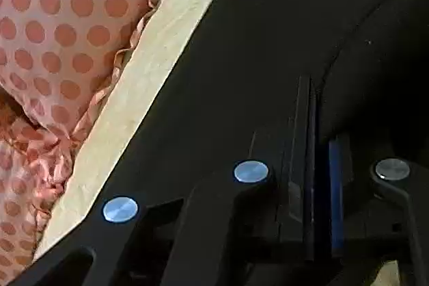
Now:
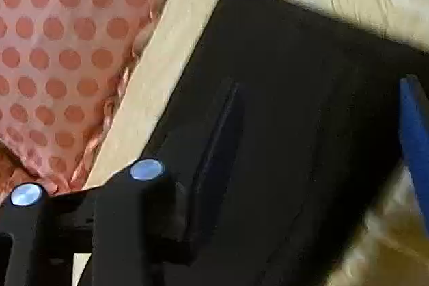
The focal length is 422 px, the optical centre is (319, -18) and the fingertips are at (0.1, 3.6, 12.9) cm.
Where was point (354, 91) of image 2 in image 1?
[426, 41]
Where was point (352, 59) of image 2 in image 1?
[424, 6]
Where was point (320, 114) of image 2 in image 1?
[386, 66]
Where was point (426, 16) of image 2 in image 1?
out of view
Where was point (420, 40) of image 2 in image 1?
out of view
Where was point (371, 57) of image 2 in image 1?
out of view
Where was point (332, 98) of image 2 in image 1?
[402, 48]
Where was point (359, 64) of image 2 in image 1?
out of view
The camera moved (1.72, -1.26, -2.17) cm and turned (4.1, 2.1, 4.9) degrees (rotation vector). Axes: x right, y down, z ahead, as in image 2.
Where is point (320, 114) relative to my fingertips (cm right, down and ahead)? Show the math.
Same point in image 1: (386, 66)
Lens distortion: small
Without the rotation = (386, 66) rotated by (-4.1, -2.1, -4.9) degrees = (380, 92)
Shift in x = 380 - 320 = 60 px
Pixels from centre = 380 - 319 = 61 px
Depth = (focal length · move right - pixels from centre · move ahead) / shift = (422 · 1.72 - 61 · (-2.17)) / 60 = (725.84 - (-132.37)) / 60 = 858.21 / 60 = 14.3 cm
Right of the camera = (x - centre x) · depth / focal length = (320 - 319) · 14.3 / 422 = 0.0 cm
Down from the camera = (y - centre y) · depth / focal length = (114 - (-18)) · 14.3 / 422 = 4.5 cm
From the fingertips = (right, down, depth) - fingertips = (0.0, 4.5, 14.3) - (0.1, 3.6, 12.9) = (-0.1, 0.9, 1.4) cm
Would closing now pinch that exact spot? maybe
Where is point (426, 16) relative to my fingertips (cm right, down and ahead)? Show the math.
Same point in image 1: out of view, so can't triangulate
Depth ≈ 13.8 cm
Right of the camera = (x - centre x) · depth / focal length = (426 - 319) · 13.8 / 422 = 3.5 cm
Down from the camera = (y - centre y) · depth / focal length = (16 - (-18)) · 13.8 / 422 = 1.1 cm
From the fingertips = (right, down, depth) - fingertips = (3.5, 1.1, 13.8) - (0.1, 3.6, 12.9) = (3.4, -2.5, 0.9) cm
Would closing now pinch that exact spot? no
